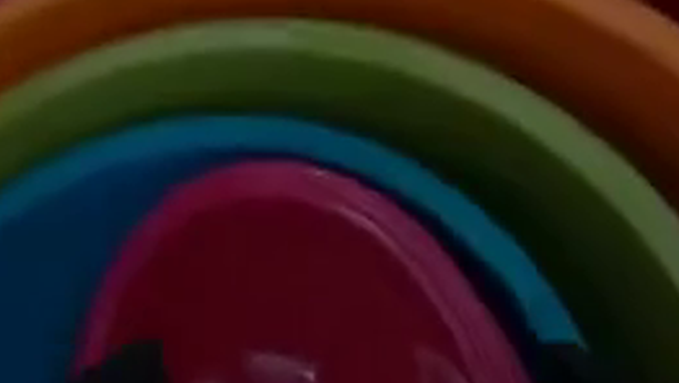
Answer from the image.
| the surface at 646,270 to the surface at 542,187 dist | 1 inch |
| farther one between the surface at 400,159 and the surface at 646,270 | The surface at 400,159 |
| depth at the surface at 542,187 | 6 inches |
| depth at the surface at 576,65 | 6 inches |
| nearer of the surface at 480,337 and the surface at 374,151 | The surface at 480,337 |
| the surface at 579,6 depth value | 5 inches |
